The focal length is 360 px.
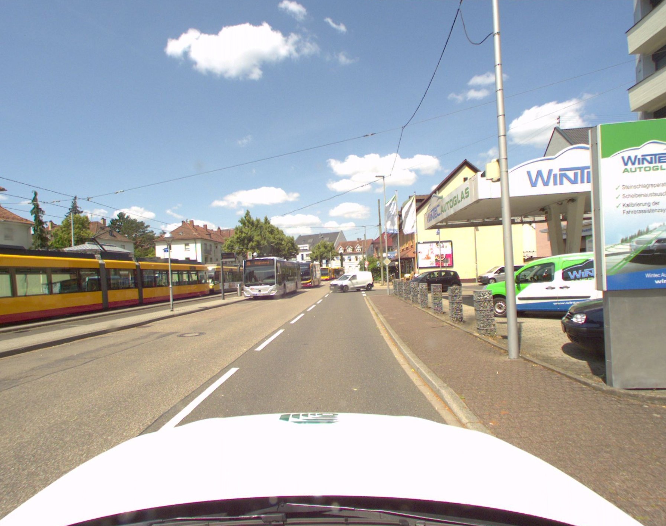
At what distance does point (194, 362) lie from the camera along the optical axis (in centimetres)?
629

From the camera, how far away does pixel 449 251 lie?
39.8 meters

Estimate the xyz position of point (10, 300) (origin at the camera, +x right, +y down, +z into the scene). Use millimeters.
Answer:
(-13084, 1481, 13520)

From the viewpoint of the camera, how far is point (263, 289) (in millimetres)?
24881

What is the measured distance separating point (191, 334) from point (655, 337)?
9.26 metres

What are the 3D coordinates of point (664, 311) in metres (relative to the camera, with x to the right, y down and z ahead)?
(3.78, 0.56, 4.47)

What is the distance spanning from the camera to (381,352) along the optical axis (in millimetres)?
7192

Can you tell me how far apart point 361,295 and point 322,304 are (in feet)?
29.5

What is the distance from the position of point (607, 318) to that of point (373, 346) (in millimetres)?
4130

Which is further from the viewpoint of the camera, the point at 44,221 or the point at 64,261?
the point at 44,221

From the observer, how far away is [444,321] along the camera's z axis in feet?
34.6

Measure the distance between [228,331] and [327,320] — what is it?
3.62 m

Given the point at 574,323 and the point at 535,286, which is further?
the point at 535,286

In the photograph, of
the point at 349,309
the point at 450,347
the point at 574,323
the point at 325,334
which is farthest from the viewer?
the point at 349,309

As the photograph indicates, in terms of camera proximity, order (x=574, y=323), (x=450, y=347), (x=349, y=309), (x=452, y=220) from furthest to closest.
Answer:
(x=452, y=220)
(x=349, y=309)
(x=450, y=347)
(x=574, y=323)

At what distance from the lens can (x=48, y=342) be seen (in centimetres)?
852

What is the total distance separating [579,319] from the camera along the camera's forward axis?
5974mm

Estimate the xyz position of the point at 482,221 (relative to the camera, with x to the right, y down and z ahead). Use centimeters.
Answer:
(742, -201, 1900)

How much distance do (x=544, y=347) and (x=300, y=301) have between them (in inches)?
647

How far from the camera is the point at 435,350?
22.0ft

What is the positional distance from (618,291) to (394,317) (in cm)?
792

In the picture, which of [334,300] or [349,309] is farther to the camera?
[334,300]

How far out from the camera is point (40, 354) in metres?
7.31
